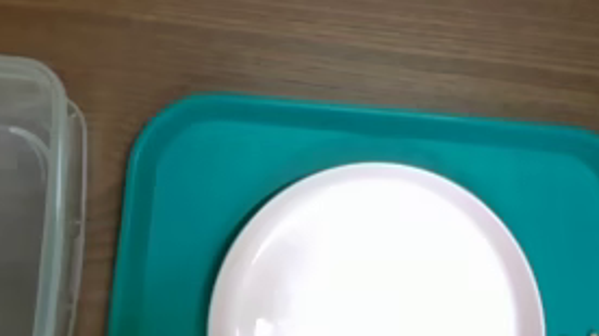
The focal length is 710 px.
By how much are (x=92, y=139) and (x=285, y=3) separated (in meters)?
0.142

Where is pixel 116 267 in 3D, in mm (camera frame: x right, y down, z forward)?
(-102, 55, 390)

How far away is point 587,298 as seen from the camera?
43.0 cm

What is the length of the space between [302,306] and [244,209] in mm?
64

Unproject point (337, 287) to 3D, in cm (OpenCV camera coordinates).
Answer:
(2.1, 6.7, 40.8)

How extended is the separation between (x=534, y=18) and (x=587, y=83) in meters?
0.052

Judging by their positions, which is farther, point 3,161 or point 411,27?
point 411,27

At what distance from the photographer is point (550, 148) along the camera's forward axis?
43.4cm

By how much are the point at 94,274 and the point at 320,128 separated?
154 mm

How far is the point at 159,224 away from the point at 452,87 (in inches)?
7.66

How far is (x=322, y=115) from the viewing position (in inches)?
16.23

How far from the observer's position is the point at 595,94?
1.468 ft

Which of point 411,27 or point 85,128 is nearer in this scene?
point 85,128

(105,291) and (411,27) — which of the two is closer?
(105,291)

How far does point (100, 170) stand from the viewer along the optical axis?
0.404m

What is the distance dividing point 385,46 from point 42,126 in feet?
0.685

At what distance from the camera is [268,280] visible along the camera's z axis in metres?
0.403

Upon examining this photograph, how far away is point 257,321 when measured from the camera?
1.311 feet

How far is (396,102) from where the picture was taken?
1.412 ft

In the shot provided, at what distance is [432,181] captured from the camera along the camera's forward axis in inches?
15.95

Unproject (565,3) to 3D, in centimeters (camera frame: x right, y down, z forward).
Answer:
(16.8, -10.5, 45.1)
